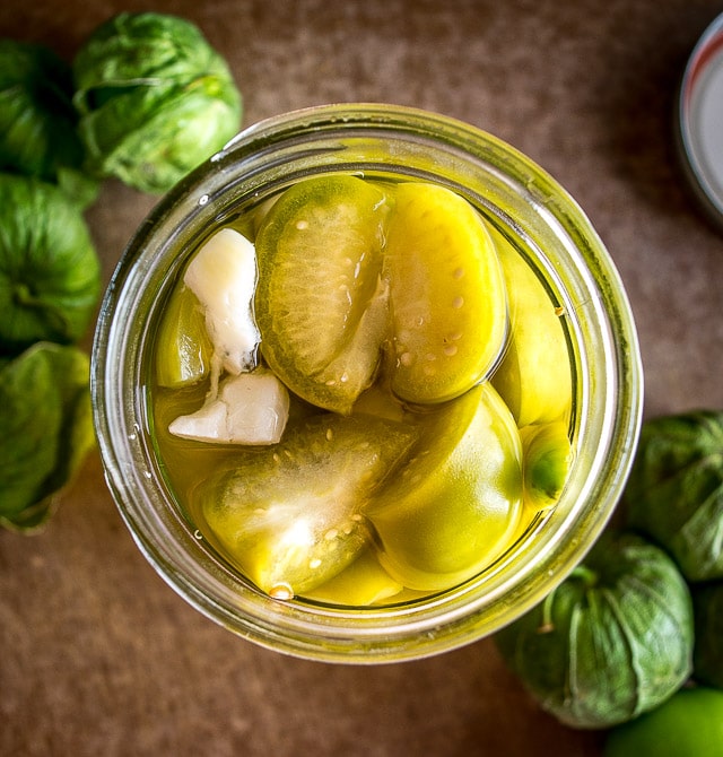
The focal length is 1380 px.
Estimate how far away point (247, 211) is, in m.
0.233
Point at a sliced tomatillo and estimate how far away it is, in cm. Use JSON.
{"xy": [322, 288], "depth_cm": 21.6}
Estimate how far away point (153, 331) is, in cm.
23.3
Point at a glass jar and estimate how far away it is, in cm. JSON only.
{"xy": [530, 235], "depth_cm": 23.3}
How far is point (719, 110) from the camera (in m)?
0.321
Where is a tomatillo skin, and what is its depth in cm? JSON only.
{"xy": [607, 636], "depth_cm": 28.7}
